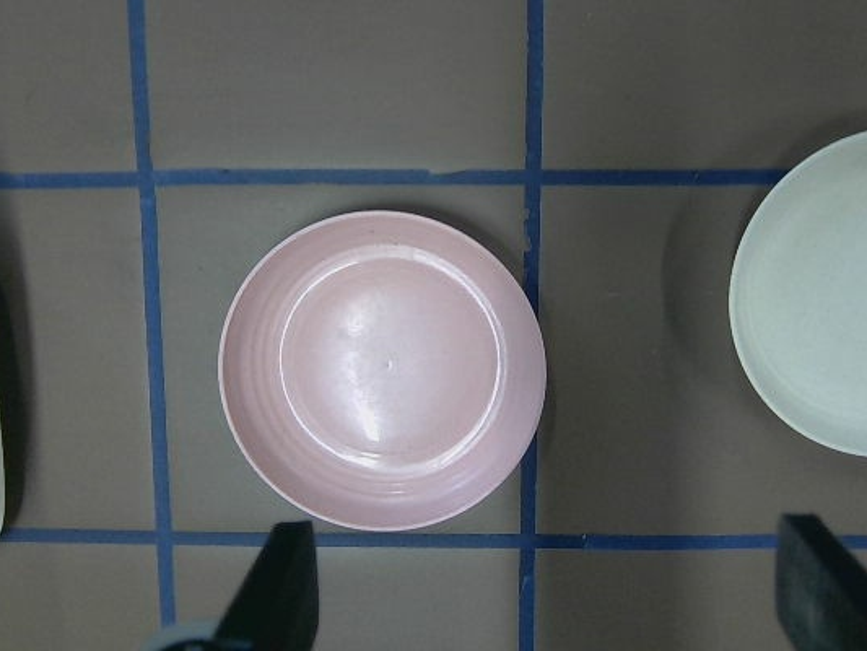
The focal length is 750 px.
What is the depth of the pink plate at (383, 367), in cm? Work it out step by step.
Actual size ≈ 20.3 cm
Edges: (220, 371), (545, 371)
Apparent size = 545 − 220 = 325 px
Distance from the camera = focal length × actual size / apparent size = 750 × 20.3 / 325 = 46.8 cm
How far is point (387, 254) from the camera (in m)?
0.48
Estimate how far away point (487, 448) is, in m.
0.49
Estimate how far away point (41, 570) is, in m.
0.52
